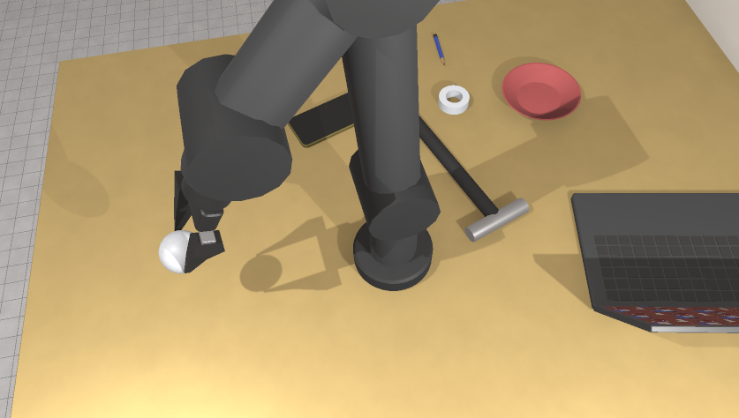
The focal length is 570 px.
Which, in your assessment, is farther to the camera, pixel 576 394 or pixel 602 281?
pixel 602 281

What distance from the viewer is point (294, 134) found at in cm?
106.5

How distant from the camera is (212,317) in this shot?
88.2 centimetres

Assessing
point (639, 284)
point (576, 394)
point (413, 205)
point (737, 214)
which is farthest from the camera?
point (737, 214)

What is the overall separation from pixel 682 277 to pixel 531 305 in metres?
0.236

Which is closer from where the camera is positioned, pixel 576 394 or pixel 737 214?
pixel 576 394

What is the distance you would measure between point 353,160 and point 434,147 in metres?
0.292

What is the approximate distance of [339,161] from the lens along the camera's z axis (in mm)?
1031

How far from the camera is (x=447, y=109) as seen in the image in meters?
1.075

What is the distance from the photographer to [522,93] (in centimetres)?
109.9

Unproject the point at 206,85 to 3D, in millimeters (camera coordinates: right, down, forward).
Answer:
(-148, -113, 522)

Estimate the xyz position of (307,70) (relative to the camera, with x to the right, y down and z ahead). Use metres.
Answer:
(-0.052, -0.117, 0.484)

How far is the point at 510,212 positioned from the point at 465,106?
0.808ft

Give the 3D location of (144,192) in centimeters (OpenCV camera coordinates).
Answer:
(-39.5, -2.9, 100.8)

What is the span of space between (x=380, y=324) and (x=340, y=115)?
16.33 inches

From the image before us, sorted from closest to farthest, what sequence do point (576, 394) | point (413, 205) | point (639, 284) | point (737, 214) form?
point (413, 205)
point (576, 394)
point (639, 284)
point (737, 214)

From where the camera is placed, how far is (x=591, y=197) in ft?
3.154

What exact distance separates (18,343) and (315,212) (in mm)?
1166

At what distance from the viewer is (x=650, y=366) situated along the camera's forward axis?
822mm

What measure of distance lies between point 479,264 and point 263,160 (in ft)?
1.626

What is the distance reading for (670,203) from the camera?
950 millimetres

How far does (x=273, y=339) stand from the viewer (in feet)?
2.823
